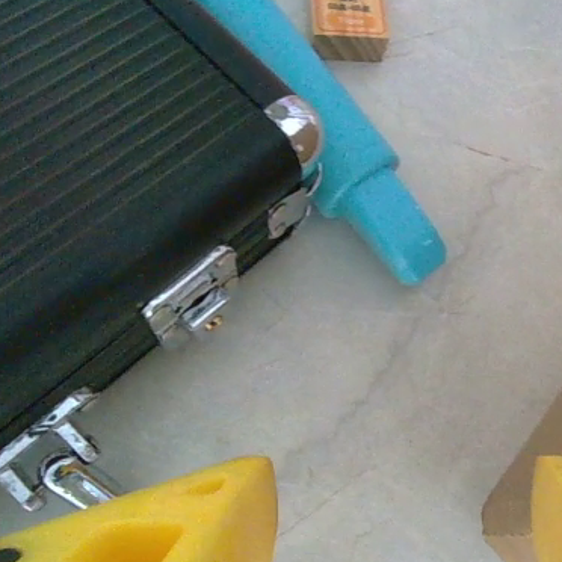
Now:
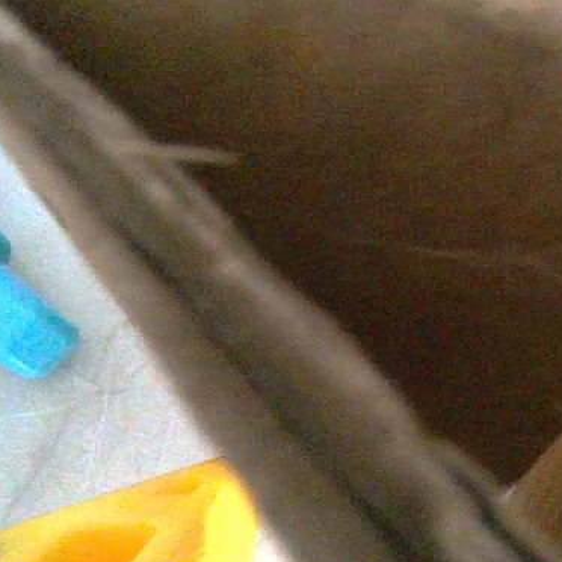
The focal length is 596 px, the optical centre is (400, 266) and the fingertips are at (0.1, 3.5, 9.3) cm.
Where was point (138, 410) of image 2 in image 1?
[468, 332]
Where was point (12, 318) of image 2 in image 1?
[407, 228]
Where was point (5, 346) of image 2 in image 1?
[400, 251]
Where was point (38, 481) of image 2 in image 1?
[393, 370]
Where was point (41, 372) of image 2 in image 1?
[416, 280]
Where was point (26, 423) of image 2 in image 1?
[383, 320]
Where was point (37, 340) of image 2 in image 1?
[420, 251]
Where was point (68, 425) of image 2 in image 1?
[416, 330]
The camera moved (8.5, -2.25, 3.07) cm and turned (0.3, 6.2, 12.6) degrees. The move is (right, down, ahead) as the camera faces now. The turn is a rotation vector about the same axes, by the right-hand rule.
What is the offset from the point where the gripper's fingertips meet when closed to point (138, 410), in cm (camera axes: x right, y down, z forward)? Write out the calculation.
In image 1: (468, 332)
Lens distortion: small
Without the rotation = (468, 332) rotated by (-0.3, -6.2, -12.6) degrees = (417, 325)
Parallax in x = 417 - 138 = 279 px
Pixels from centre = 417 - 400 = 17 px
Depth = (focal length * move right - pixels from centre * move ahead) / parallax = (596 * 8.5 - 17 * 3.07) / 279 = (5066 - 52.19) / 279 = 5013.81 / 279 = 18.0 cm
Right of the camera = (x - centre x) * depth / focal length = (138 - 400) * 18.0 / 596 = -7.9 cm
Down from the camera = (y - centre y) * depth / focal length = (410 - 266) * 18.0 / 596 = 4.3 cm
From the fingertips = (right, down, depth) - fingertips = (-7.9, 4.3, 18.0) - (0.1, 3.5, 9.3) = (-8.0, 0.8, 8.7) cm
Would closing now pinch that exact spot? no
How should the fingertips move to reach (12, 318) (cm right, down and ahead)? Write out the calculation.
In image 1: (407, 228)
Lens distortion: small
Without the rotation = (407, 228) rotated by (-0.3, -6.2, -12.6) degrees = (335, 237)
Parallax in x = 335 - 12 = 323 px
Pixels from centre = 335 - 400 = -65 px
Depth = (focal length * move right - pixels from centre * move ahead) / parallax = (596 * 8.5 - (-65) * 3.07) / 323 = (5066 - (-199.55)) / 323 = 5265.55 / 323 = 16.3 cm
Right of the camera ~ -10.8 cm
Down from the camera ~ 1.4 cm
From the fingertips = (right, down, depth) - fingertips = (-10.8, 1.4, 16.3) - (0.1, 3.5, 9.3) = (-10.9, -2.1, 7.0) cm
Would closing now pinch that exact spot? no
